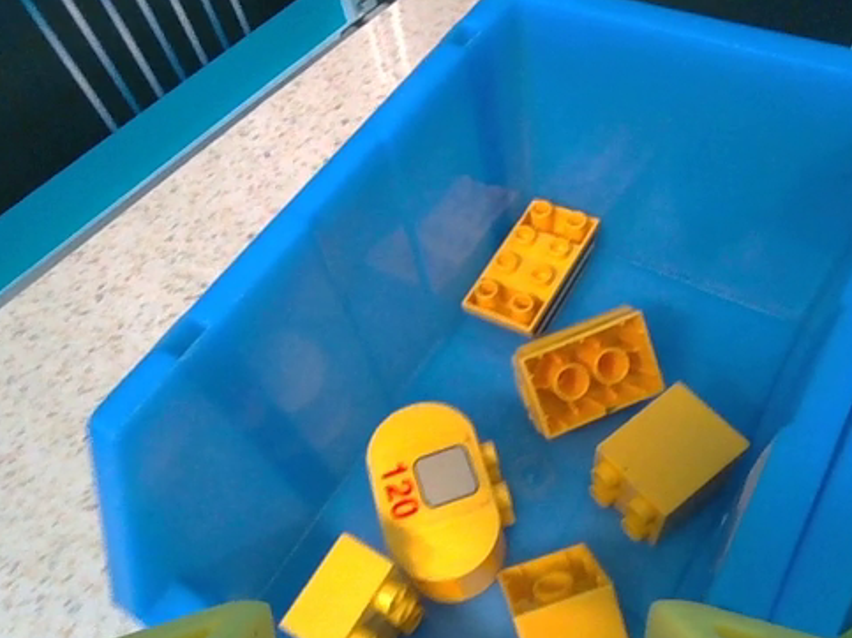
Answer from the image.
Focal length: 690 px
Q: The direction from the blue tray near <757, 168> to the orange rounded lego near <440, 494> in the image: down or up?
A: down
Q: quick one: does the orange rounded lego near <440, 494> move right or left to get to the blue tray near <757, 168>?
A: right
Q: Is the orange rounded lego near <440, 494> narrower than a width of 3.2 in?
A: yes
